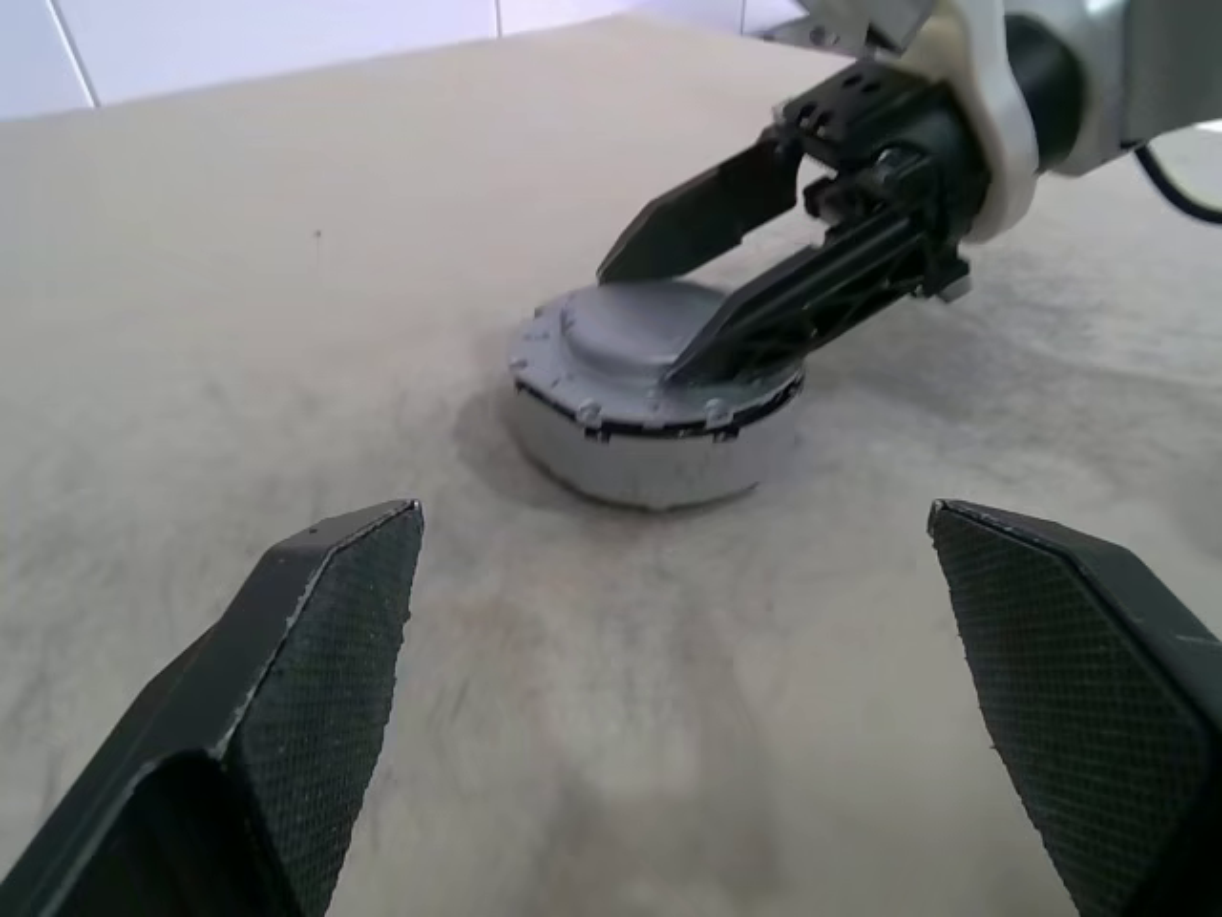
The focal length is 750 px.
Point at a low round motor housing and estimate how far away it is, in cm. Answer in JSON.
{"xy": [631, 438], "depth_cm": 19.9}
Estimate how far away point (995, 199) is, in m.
0.189
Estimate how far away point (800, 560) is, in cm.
20.4
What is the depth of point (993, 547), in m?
0.086
